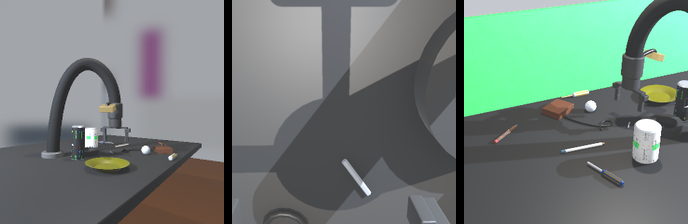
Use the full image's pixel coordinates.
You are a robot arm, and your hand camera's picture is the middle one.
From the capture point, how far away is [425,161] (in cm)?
22.6

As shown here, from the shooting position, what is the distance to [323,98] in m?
0.203

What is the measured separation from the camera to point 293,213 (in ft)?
0.756

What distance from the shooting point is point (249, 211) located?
0.763ft

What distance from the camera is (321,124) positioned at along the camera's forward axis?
0.210 metres

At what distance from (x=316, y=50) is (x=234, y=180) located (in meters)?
0.117

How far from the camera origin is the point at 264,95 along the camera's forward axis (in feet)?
0.655

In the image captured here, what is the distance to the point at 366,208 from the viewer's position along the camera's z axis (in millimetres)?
238

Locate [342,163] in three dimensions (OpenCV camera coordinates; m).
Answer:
(-0.001, 0.038, 0.219)

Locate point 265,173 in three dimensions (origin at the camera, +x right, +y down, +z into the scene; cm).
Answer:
(-5.9, 4.6, 22.1)

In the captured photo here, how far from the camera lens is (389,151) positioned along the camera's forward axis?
22.1 centimetres

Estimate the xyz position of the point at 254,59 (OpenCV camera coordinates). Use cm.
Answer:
(-5.8, -3.4, 19.1)

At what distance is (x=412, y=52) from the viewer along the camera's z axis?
0.643ft
